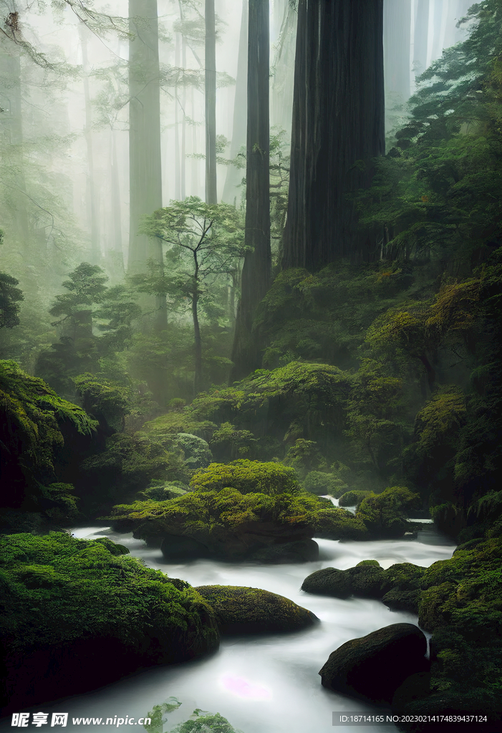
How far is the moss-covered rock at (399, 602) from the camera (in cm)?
401.2
